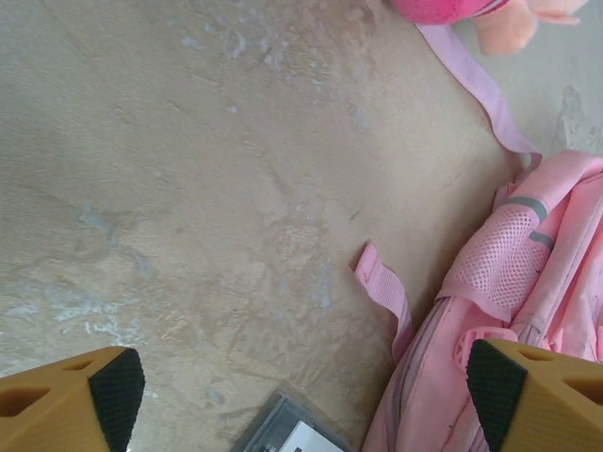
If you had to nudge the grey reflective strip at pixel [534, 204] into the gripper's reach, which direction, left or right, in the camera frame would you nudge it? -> left
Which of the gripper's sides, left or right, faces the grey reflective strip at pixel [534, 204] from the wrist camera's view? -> right
